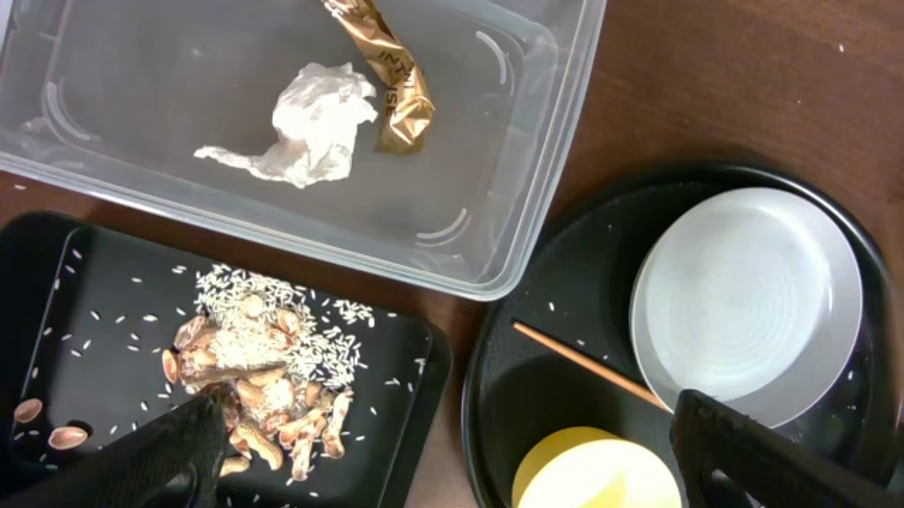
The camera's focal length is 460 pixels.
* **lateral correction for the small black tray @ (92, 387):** left
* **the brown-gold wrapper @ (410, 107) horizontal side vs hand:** left
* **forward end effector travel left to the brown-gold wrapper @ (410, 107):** 22.6 cm
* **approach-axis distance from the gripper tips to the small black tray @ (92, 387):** 16.4 cm
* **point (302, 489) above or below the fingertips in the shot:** below
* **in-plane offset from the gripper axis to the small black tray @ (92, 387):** left: 24.3 cm and down: 14.2 cm
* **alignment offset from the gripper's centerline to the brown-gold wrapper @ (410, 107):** left: 2.6 cm and up: 2.9 cm
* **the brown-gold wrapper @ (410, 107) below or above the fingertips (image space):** above
